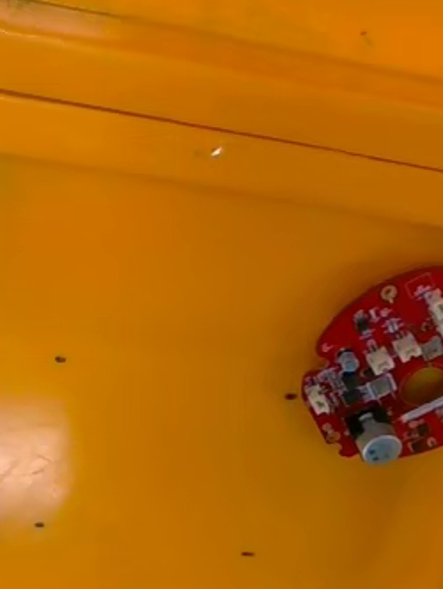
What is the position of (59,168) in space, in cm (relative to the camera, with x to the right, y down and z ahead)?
(-5.7, -4.4, 24.4)

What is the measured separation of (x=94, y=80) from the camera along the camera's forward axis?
0.17m

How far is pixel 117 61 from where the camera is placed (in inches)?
6.75

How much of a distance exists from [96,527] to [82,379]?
77 millimetres

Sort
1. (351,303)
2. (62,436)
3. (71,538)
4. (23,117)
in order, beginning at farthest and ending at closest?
(71,538), (62,436), (351,303), (23,117)

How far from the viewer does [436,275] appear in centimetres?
25.7

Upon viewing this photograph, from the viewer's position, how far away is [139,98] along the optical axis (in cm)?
17.5

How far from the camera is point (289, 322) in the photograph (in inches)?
10.83

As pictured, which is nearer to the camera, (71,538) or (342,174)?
(342,174)

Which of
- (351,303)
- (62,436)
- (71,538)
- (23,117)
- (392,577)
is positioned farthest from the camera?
(392,577)

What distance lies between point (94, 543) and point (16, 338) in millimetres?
108

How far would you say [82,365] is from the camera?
0.903 feet

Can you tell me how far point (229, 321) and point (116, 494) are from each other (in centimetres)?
9.6

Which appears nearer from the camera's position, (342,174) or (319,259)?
(342,174)

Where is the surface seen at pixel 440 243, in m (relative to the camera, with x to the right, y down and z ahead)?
(0.082, -0.019, 0.267)

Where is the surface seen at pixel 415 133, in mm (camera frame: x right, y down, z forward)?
(50, -42, 184)

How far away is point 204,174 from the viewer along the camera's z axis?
0.603ft

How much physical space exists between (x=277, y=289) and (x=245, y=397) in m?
0.05

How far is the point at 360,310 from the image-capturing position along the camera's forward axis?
259mm

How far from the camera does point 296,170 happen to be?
186 mm

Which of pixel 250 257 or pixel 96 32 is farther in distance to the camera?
pixel 250 257

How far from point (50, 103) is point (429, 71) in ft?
0.45
